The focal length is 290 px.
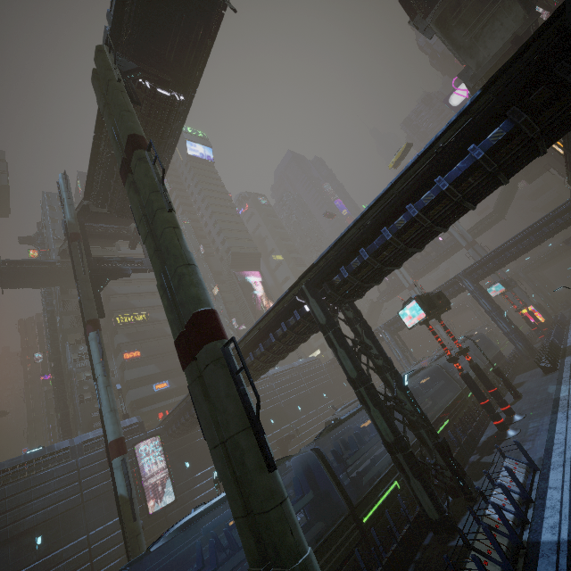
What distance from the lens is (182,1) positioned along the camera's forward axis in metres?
16.9

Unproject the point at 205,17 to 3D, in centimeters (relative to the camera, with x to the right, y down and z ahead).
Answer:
(-503, -1689, 1798)

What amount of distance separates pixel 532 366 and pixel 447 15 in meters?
32.4

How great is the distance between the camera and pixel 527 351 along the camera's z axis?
105ft

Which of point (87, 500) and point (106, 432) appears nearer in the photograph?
point (106, 432)

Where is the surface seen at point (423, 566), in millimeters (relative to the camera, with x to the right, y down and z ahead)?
(4892, 9990, 10133)

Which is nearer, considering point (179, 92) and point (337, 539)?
point (337, 539)

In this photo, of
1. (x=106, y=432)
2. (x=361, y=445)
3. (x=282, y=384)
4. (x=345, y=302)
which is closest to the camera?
(x=345, y=302)

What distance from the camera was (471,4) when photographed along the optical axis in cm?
2141

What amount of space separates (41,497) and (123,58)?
33.7 m

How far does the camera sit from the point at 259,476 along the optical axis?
6977mm

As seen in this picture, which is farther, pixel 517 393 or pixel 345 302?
pixel 517 393

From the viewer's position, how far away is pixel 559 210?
29.8 meters

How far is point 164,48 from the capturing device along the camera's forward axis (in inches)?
723

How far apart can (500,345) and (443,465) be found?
6197cm

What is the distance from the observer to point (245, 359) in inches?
786

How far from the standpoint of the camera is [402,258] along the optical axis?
13352 millimetres

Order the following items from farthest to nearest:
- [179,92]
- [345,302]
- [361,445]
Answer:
[179,92] > [361,445] > [345,302]

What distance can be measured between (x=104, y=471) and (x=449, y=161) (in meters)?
35.6

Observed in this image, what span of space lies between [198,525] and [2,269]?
1533 inches

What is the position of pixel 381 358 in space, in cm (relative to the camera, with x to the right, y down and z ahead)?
(518, 392, 1541)

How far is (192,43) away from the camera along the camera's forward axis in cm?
1877

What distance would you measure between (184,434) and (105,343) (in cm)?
2317
